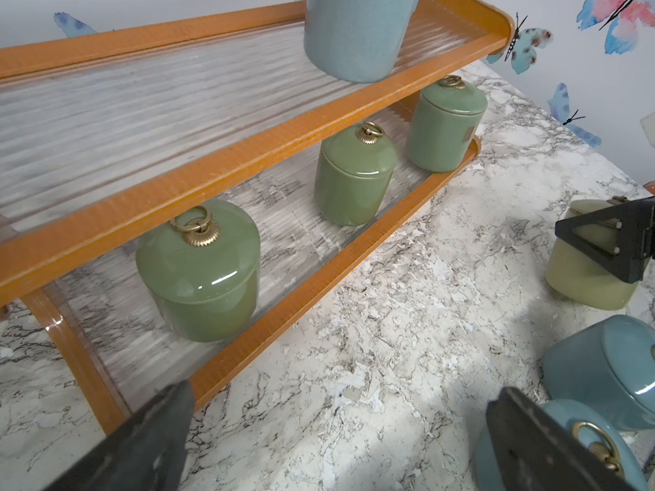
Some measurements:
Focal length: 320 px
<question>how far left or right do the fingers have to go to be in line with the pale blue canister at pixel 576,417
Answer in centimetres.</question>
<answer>Should be 15.0cm to the right.</answer>
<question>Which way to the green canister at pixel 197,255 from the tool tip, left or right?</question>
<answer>Pretty sure it's left.</answer>
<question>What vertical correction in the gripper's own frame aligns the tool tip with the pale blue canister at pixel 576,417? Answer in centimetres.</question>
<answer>You'd move 10.7cm down.</answer>
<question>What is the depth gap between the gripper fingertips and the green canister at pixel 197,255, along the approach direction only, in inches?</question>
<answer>Something like 3.8in.</answer>
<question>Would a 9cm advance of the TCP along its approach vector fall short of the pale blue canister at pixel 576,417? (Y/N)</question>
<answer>N.</answer>
